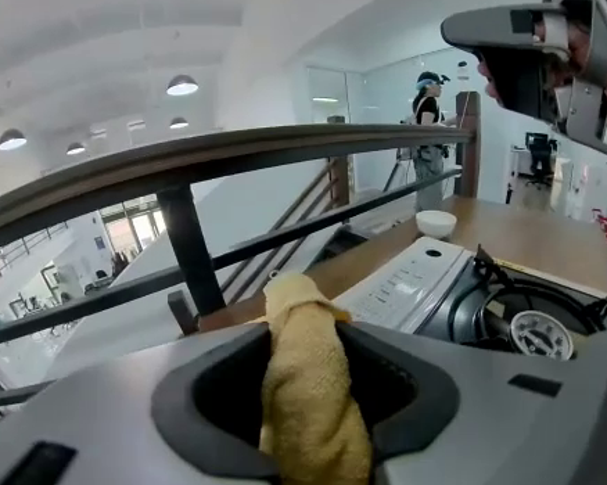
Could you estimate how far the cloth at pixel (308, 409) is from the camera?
6.9 cm
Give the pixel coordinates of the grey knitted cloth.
The camera can't see the grey knitted cloth from here.
